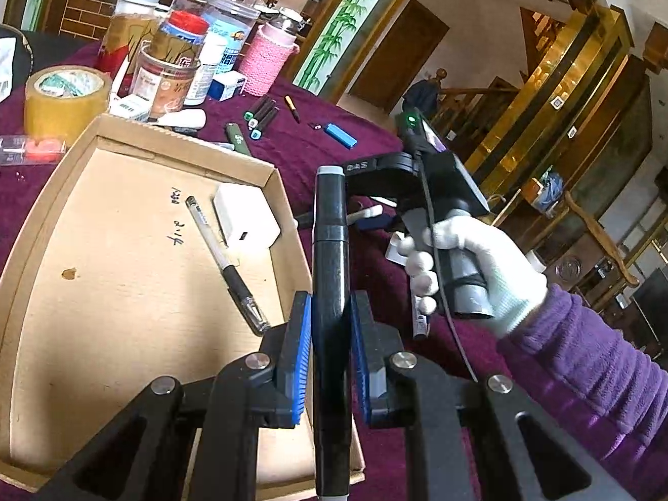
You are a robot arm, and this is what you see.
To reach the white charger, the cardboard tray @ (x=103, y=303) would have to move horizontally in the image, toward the right.
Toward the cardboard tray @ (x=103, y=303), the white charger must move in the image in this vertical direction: down.
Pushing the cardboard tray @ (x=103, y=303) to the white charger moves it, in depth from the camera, farther
